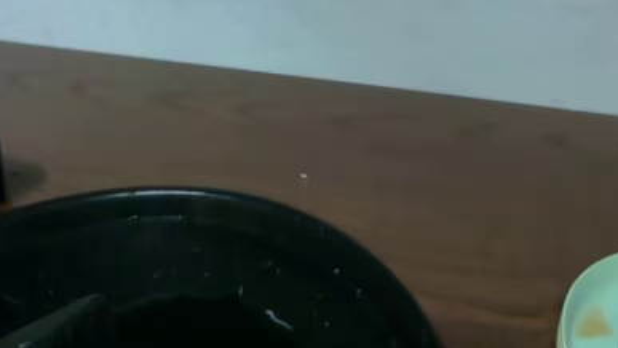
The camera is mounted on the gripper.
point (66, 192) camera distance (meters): 0.434
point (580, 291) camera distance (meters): 0.301
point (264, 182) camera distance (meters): 0.448
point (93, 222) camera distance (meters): 0.381
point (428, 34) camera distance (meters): 0.574
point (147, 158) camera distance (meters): 0.480
